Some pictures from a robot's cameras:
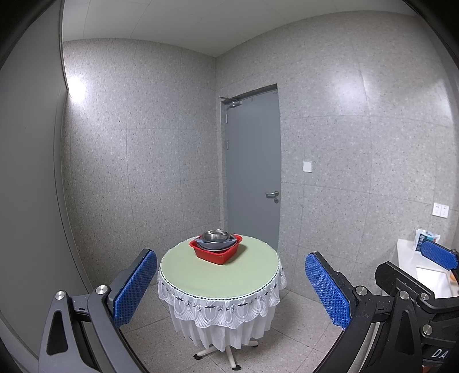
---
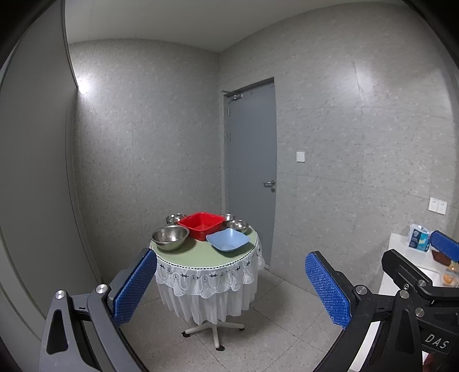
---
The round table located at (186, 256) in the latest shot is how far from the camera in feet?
2.9

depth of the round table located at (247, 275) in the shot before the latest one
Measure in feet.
2.4

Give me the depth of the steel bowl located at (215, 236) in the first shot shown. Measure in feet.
3.0

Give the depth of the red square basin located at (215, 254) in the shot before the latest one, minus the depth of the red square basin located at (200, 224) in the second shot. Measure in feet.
-1.3

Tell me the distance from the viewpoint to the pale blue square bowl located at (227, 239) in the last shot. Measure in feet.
3.2

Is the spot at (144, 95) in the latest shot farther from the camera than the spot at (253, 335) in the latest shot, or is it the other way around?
spot at (144, 95) in the latest shot

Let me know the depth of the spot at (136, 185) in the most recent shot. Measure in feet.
6.0

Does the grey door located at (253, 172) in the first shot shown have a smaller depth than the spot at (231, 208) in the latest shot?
yes

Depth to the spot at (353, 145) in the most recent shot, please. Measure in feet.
3.5

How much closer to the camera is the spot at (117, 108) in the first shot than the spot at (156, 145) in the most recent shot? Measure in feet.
1.8

